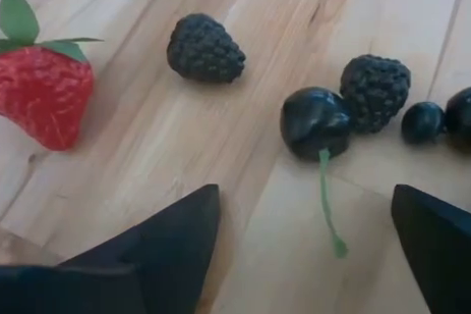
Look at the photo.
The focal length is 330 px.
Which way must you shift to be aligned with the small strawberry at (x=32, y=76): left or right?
left
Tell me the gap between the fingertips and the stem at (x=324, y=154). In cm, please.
around 1.6 centimeters
